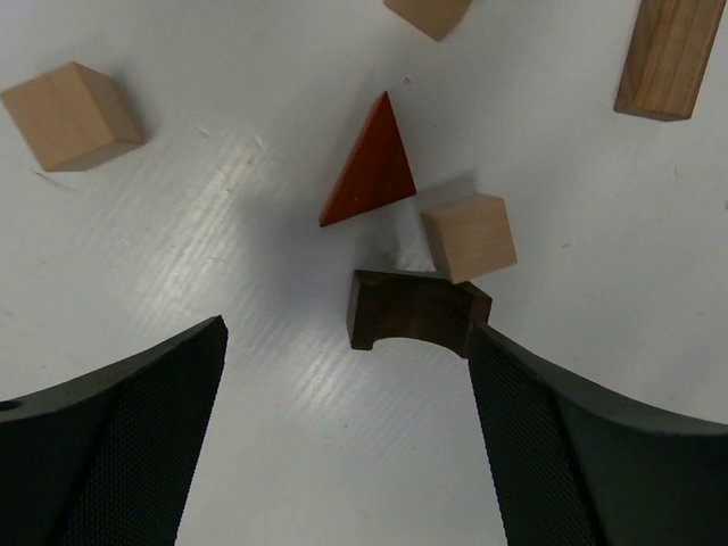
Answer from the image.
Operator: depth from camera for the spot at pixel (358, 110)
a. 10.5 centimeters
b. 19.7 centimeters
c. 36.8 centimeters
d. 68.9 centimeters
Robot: b
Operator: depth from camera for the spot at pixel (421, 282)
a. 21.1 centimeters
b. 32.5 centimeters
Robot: a
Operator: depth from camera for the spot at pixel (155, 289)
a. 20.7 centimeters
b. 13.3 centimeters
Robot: a
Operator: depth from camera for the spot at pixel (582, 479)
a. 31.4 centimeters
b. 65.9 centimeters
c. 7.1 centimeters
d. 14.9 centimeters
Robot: c
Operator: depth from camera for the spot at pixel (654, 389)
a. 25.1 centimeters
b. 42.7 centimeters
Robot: a
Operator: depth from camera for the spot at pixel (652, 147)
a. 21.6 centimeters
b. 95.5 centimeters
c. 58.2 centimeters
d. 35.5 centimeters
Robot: a
